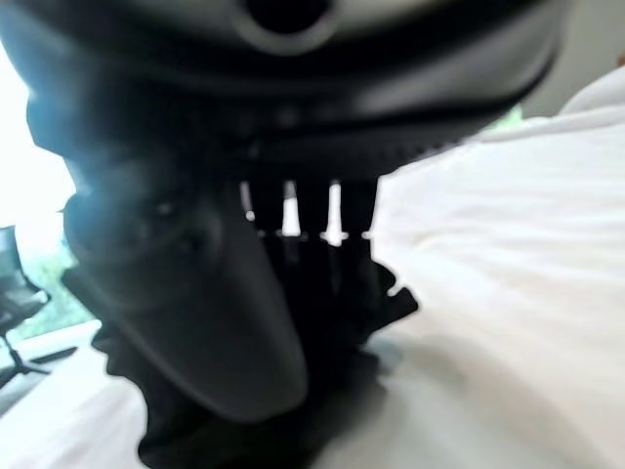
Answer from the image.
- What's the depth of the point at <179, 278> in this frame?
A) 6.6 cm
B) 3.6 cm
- A
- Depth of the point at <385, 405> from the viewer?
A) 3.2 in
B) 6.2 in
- B
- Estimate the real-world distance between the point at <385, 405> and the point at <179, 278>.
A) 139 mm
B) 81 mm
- A
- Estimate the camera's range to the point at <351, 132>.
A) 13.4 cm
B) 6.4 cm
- B
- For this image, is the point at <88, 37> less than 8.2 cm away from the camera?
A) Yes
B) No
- A
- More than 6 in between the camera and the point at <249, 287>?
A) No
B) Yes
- A
